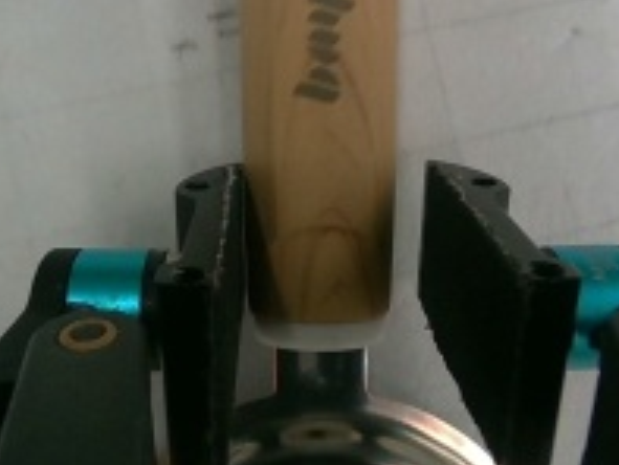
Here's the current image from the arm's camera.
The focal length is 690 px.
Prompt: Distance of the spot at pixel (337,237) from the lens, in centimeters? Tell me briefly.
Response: Maybe 8.7 centimetres.

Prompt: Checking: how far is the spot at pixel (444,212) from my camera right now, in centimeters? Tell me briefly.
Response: Approximately 8.7 centimetres.

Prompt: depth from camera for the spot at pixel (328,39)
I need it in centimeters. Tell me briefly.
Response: Around 8.5 centimetres.

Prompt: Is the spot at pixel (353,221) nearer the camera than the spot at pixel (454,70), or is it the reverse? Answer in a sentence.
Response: The spot at pixel (353,221) is closer to the camera.

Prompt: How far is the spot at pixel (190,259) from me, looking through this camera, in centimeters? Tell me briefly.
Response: Somewhere near 7.0 centimetres.

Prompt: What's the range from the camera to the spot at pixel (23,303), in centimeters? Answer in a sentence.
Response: The camera is 10.6 centimetres from the spot at pixel (23,303).

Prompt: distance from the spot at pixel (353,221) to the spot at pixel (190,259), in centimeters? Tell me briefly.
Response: About 2.5 centimetres apart.

